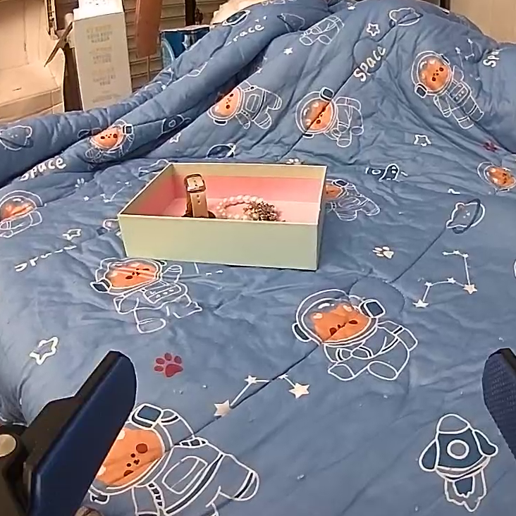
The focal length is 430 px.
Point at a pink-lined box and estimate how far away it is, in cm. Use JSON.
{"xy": [157, 229], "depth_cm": 40.2}
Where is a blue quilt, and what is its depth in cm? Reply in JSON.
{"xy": [309, 471], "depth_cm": 22.0}
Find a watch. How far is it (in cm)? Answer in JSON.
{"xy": [196, 188], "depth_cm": 44.9}
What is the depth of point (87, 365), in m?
0.280
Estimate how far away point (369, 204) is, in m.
0.524
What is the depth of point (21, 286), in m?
0.353
